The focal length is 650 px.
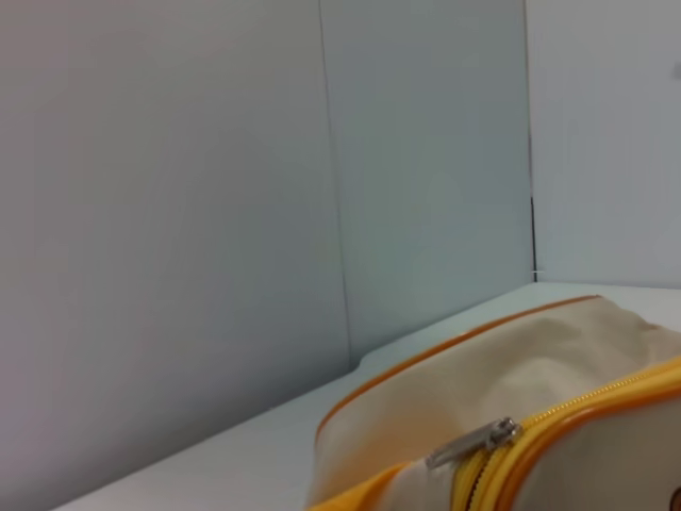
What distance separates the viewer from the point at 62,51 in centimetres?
42.4

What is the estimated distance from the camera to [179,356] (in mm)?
501

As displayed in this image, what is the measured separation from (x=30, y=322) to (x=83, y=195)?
89 mm

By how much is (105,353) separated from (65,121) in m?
0.160

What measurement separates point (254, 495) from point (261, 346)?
0.166 m

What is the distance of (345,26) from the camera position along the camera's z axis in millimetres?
631

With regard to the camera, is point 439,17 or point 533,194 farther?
point 533,194

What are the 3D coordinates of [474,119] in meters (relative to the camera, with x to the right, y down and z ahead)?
(0.176, -0.174, 0.816)

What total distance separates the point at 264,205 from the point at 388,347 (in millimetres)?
228

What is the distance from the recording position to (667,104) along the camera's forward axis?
0.801 metres

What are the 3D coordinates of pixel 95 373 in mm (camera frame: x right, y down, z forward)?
(-165, 79, 452)

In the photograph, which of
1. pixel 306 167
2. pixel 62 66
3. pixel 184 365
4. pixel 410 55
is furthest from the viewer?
pixel 410 55

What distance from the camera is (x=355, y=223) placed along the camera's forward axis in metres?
0.656

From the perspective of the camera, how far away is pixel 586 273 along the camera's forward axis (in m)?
0.907

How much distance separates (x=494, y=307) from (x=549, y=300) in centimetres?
7.5

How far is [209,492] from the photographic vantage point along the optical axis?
0.428 metres

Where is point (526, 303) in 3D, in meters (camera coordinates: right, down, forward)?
(0.248, 0.058, 0.836)

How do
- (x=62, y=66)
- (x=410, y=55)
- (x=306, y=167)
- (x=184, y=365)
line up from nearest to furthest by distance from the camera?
(x=62, y=66), (x=184, y=365), (x=306, y=167), (x=410, y=55)

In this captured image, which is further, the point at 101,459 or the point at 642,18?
the point at 642,18

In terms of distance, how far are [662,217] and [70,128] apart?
713 millimetres

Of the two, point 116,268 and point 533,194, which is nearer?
point 116,268

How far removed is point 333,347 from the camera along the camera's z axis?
25.09 inches

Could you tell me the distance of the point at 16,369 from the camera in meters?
0.413
